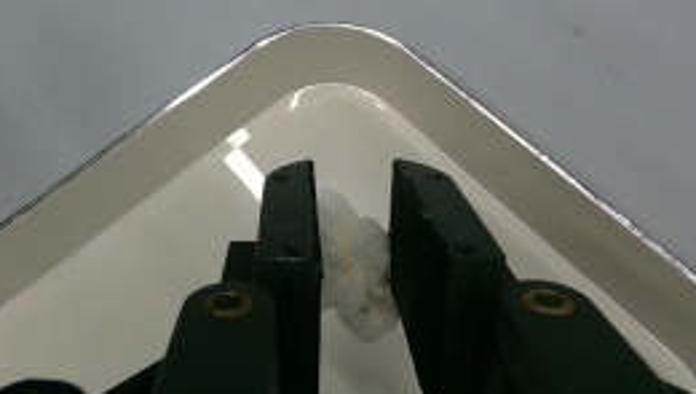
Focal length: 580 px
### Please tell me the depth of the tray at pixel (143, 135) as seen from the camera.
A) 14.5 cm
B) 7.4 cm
A)

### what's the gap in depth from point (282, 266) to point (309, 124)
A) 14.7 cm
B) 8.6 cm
B)

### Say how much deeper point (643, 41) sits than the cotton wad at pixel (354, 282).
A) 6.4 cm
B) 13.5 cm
A)

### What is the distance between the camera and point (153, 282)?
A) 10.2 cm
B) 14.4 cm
B)

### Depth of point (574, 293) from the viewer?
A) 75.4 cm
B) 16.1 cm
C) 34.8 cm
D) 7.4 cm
D)

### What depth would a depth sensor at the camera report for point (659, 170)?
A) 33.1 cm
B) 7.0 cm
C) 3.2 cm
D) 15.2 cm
D)

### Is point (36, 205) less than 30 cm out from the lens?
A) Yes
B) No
A)

